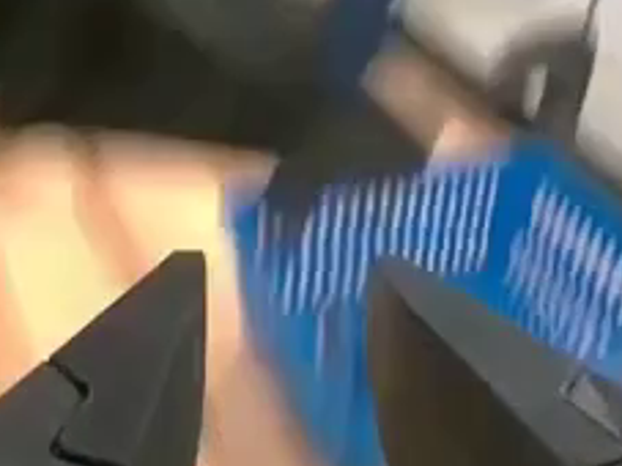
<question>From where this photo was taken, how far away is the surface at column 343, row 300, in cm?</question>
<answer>About 37.2 centimetres.</answer>
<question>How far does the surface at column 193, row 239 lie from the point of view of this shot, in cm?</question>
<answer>Depth: 41.1 centimetres.</answer>
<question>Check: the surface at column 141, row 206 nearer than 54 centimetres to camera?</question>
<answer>yes</answer>
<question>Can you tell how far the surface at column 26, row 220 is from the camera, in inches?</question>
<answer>Roughly 15.9 inches from the viewpoint.</answer>
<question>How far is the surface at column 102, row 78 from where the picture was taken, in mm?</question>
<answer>Somewhere near 162 millimetres.</answer>
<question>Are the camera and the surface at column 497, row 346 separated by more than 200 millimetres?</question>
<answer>no</answer>
